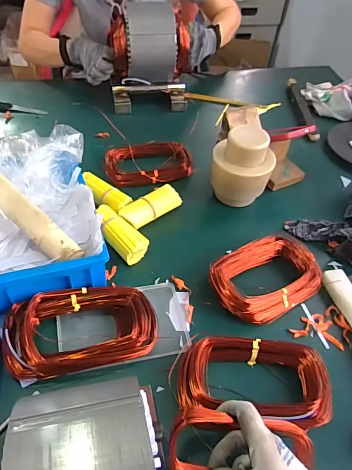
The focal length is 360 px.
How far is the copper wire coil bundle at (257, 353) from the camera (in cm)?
47.8
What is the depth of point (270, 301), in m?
0.553
